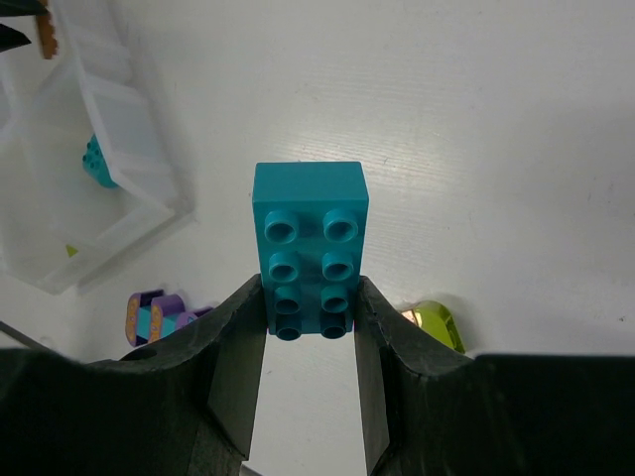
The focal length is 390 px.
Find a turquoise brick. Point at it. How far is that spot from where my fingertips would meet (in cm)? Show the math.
Where the fingertips would meet: pixel (310, 284), depth ~ 14.9 cm
Turquoise brick: pixel (310, 203), depth ~ 10.7 cm
Forward = object depth - fingertip depth = 10.7 - 14.9 = -4.2 cm
Right of the fingertips ~ 0.1 cm
Down from the fingertips ~ -2.7 cm
Distance = sqrt(forward**2 + right**2 + down**2) = sqrt((-4.2)**2 + 0.1**2 + (-2.7)**2) = 5.0 cm
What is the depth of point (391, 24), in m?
0.321
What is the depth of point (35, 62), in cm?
46.8
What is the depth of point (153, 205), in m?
0.398
